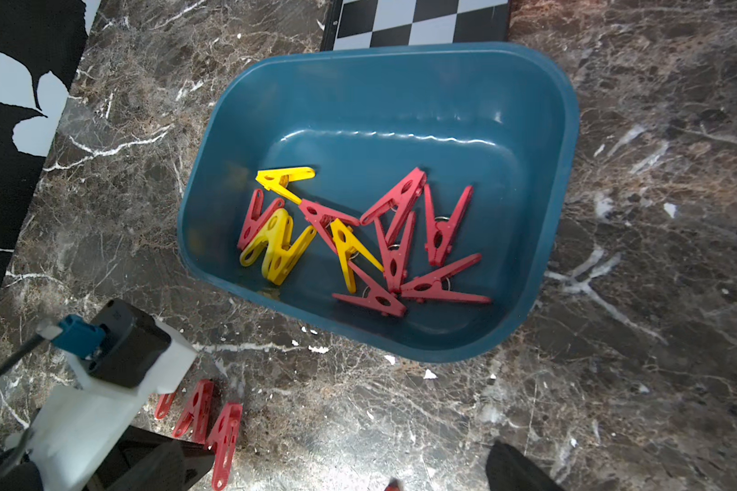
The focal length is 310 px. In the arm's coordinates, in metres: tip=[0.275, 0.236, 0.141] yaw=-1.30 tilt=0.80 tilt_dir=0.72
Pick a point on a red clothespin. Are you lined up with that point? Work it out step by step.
Red clothespin: pixel (439, 230)
Spot straight below the gripper: (412, 405)
Error right in the image ≈ 0.027 m
Error up in the image ≈ 0.110 m
Image right, in the arm's axes = (cos(yaw), sin(yaw)) = (cos(-1.30), sin(-1.30)) = (0.267, -0.964)
Image up, in the arm's axes = (-sin(yaw), cos(yaw)) = (0.964, 0.267)
Move = error right × image right + error up × image up = 0.027 × (0.267, -0.964) + 0.110 × (0.964, 0.267) = (0.113, 0.003) m
Goal = tip + move = (0.275, 0.236) + (0.113, 0.003) = (0.388, 0.239) m
Length of the move = √(0.113² + 0.003²) = 0.113 m
Lined up (within 0.02 m)? 0.113 ≥ 0.02, so no
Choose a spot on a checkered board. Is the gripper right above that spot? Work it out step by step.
Checkered board: pixel (366, 23)
Spot straight below the gripper: (412, 405)
Error right in the image ≈ -0.014 m
Error up in the image ≈ 0.276 m
Image right, in the arm's axes = (cos(yaw), sin(yaw)) = (cos(-1.30), sin(-1.30)) = (0.267, -0.964)
Image up, in the arm's axes = (-sin(yaw), cos(yaw)) = (0.964, 0.267)
Move = error right × image right + error up × image up = -0.014 × (0.267, -0.964) + 0.276 × (0.964, 0.267) = (0.262, 0.087) m
Goal = tip + move = (0.275, 0.236) + (0.262, 0.087) = (0.537, 0.323) m
Length of the move = √(0.262² + 0.087²) = 0.276 m
Lined up (within 0.02 m)? 0.276 ≥ 0.02, so no
